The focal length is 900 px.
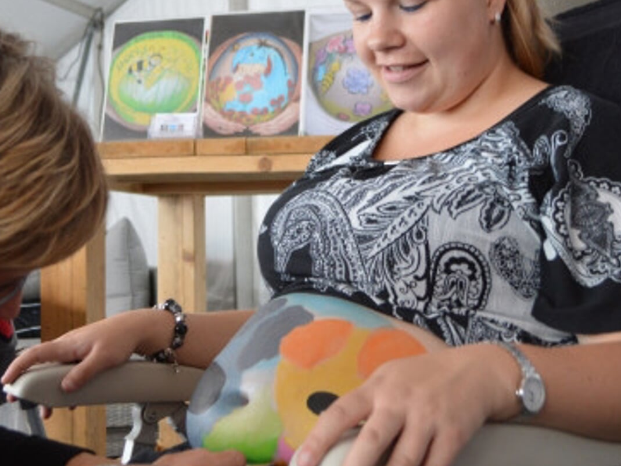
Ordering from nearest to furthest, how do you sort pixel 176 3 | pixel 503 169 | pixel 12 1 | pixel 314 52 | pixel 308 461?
1. pixel 308 461
2. pixel 503 169
3. pixel 314 52
4. pixel 176 3
5. pixel 12 1

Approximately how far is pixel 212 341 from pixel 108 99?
1.15 meters

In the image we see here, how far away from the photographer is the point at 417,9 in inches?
40.2

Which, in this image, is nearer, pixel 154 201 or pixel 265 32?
pixel 265 32

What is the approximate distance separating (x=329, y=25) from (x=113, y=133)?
0.56 metres

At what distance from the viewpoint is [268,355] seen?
900mm

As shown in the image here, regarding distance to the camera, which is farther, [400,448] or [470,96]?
[470,96]

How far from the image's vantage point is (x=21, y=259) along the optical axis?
724 millimetres

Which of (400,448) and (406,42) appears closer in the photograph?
(400,448)

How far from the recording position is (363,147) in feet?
3.82

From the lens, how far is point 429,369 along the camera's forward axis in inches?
25.9

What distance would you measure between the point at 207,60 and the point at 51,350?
45.3 inches

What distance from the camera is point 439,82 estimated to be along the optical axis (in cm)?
105

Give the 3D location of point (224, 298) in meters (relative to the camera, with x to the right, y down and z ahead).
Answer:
(-0.39, 0.30, 4.09)

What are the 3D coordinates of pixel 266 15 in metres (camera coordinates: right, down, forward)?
(-0.10, -0.50, 2.06)

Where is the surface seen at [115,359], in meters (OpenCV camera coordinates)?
(-0.23, 0.15, 1.06)

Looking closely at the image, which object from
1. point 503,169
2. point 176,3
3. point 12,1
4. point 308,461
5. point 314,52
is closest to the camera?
point 308,461

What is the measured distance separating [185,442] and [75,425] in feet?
2.93

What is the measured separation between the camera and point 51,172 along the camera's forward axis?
70 centimetres

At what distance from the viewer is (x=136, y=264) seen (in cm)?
403

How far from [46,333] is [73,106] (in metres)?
1.17

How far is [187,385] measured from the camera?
1.13 m

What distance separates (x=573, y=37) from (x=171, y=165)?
35.2 inches
